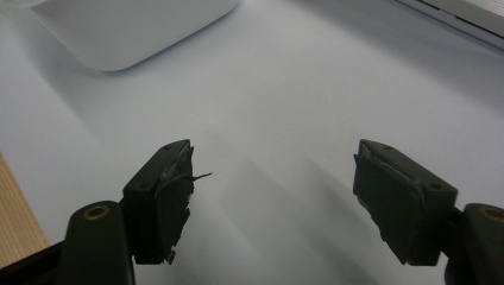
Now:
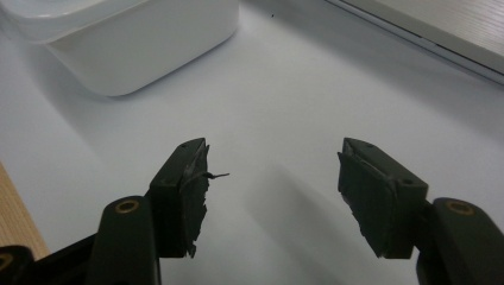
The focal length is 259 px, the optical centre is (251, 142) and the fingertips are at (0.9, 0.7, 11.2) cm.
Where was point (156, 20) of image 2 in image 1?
out of view
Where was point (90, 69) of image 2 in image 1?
[82, 39]
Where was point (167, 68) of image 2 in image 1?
[163, 42]
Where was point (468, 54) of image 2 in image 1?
[492, 26]
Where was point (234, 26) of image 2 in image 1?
[236, 0]
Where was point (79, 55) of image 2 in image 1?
[68, 23]
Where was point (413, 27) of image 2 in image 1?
out of view
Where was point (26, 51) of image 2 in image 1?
[19, 22]
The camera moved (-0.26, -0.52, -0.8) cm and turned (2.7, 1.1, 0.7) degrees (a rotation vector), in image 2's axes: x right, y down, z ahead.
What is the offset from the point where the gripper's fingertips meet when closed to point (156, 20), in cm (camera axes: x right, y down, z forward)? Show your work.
Same point in image 1: out of view, so can't triangulate
Depth ≈ 13.9 cm
Right of the camera = (x - centre x) * depth / focal length = (156 - 251) * 13.9 / 259 = -5.1 cm
Down from the camera = (y - centre y) * depth / focal length = (20 - 142) * 13.9 / 259 = -6.5 cm
From the fingertips = (right, down, depth) - fingertips = (-5.1, -6.5, 13.9) - (0.9, 0.7, 11.2) = (-6.0, -7.2, 2.7) cm
Between the fingers? no
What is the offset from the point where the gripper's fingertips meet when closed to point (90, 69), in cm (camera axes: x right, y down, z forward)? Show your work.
Same point in image 1: (82, 39)
Lens distortion: small
Corrected for the turn = (82, 39) rotated by (-2.7, -1.1, -0.7) degrees = (77, 54)
Shift in y = 54 - 69 = -15 px
Pixels from centre = 54 - 142 = -88 px
Depth = (focal length * move down - pixels from centre * move ahead) / shift = (259 * (-0.52) - (-88) * (-0.8)) / (-15) = (-134.68 - 70.4) / (-15) = -205.08 / (-15) = 13.7 cm
Right of the camera = (x - centre x) * depth / focal length = (90 - 251) * 13.7 / 259 = -8.5 cm
Down from the camera = (y - centre y) * depth / focal length = (69 - 142) * 13.7 / 259 = -3.9 cm
From the fingertips = (right, down, depth) - fingertips = (-8.5, -3.9, 13.7) - (0.9, 0.7, 11.2) = (-9.4, -4.6, 2.5) cm
Between the fingers? no
